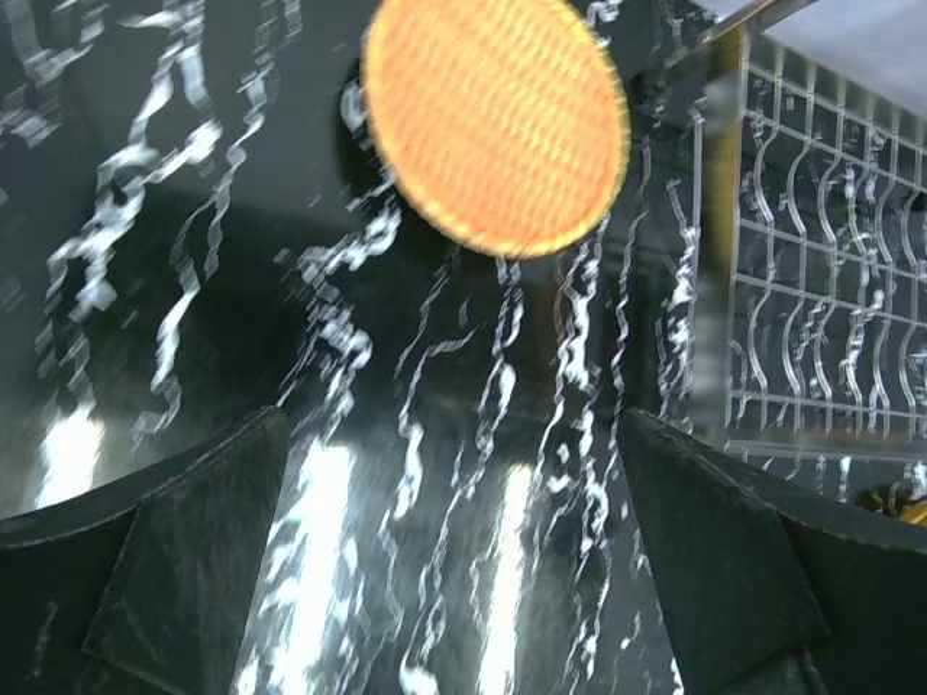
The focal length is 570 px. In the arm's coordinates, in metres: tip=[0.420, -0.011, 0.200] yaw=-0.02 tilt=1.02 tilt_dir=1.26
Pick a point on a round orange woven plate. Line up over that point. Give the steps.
Round orange woven plate: at (497, 107)
Going straight down, the gripper lands at: (318, 411)
Error right in the image: about 0.099 m
Error up in the image: about 0.191 m
Image right, in the arm's axes = (cos(yaw), sin(yaw)) = (cos(-0.02), sin(-0.02)) = (1.000, -0.020)
Image up, in the arm's axes = (-sin(yaw), cos(yaw)) = (0.020, 1.000)
Move = error right * image right + error up * image up = 0.099 * (1.000, -0.020) + 0.191 * (0.020, 1.000) = (0.103, 0.189) m
New position = tip + move = (0.420, -0.011) + (0.103, 0.189) = (0.523, 0.178) m
Length of the move = sqrt(0.103^2 + 0.189^2) = 0.215 m
Lined up before moving (within 0.02 m)? 0.215 >= 0.02, so no
